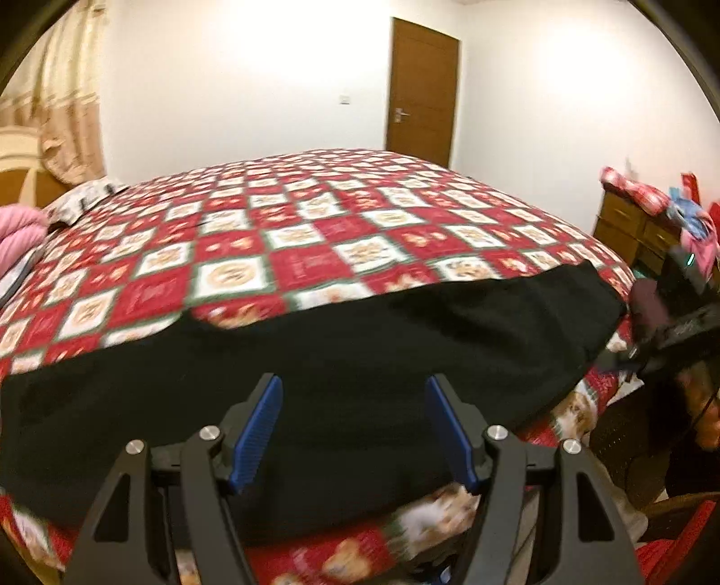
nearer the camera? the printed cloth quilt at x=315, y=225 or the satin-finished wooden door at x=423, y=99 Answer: the printed cloth quilt
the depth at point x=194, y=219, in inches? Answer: 17.6 inches
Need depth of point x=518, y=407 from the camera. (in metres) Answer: 0.177 metres
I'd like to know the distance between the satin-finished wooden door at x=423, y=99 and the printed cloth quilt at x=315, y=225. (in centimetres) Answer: 277.2 centimetres
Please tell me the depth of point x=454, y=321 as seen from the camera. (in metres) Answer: 0.227 metres
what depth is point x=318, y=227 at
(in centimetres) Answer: 41.9 centimetres
